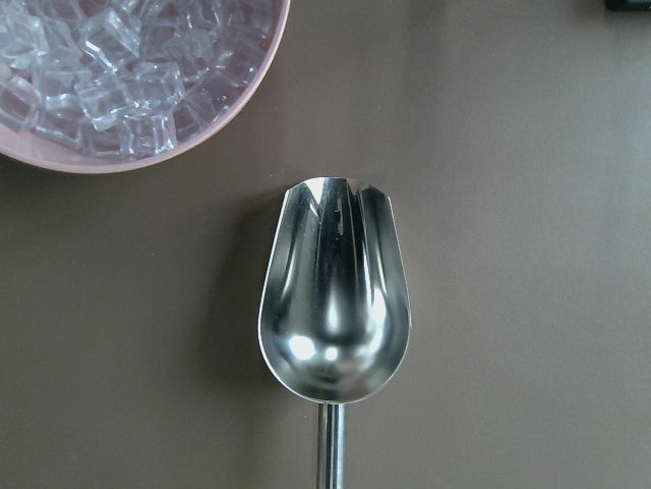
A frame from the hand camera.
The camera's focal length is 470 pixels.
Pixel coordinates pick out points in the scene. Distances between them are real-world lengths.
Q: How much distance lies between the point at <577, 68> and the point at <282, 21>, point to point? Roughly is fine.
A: 23 centimeters.
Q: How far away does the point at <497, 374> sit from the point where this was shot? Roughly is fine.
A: 35 centimeters.
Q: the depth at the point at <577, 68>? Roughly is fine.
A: 34 centimeters.
